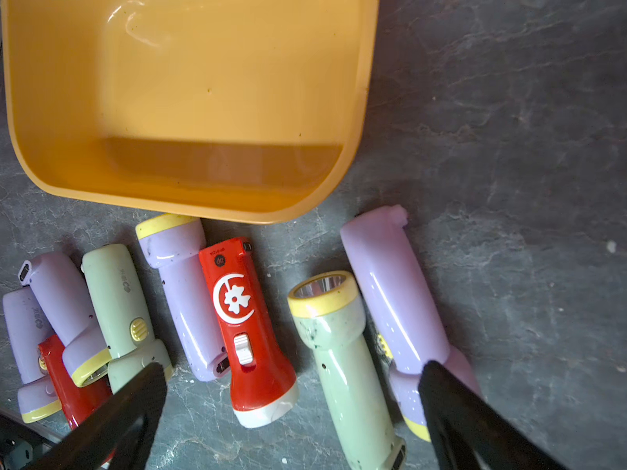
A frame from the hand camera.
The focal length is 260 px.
<question>Checking: how far is point (594, 172) from my camera right now?</question>
<answer>Around 15.8 cm</answer>
<question>Need depth of point (171, 216) from the camera.</question>
<answer>Around 17.7 cm</answer>
<question>For this image, determine the depth of the red flashlight at (242, 309).</question>
<answer>Around 18.0 cm</answer>
<question>Tell me how far into the scene point (508, 338) sits, measured from the camera.</question>
<answer>Around 17.7 cm</answer>
